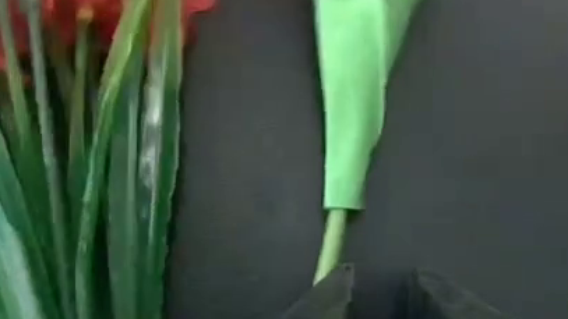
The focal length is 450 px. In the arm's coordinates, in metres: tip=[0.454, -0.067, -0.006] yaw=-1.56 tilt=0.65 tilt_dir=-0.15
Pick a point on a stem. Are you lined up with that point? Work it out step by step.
Stem: pixel (335, 224)
Going straight down, the gripper lands at: (388, 288)
Offset right in the picture ≈ -0.013 m
Offset up in the picture ≈ 0.014 m
Picture right, in the arm's axes = (cos(yaw), sin(yaw)) = (cos(-1.56), sin(-1.56)) = (0.011, -1.000)
Picture up, in the arm's axes = (-sin(yaw), cos(yaw)) = (1.000, 0.011)
Move = offset right × picture right + offset up × picture up = -0.013 × (0.011, -1.000) + 0.014 × (1.000, 0.011) = (0.014, 0.013) m
Target = tip + move = (0.454, -0.067) + (0.014, 0.013) = (0.468, -0.054) m
Distance to move = √(0.014² + 0.013²) = 0.019 m
Lined up (within 0.02 m)? 0.019 < 0.02, so yes
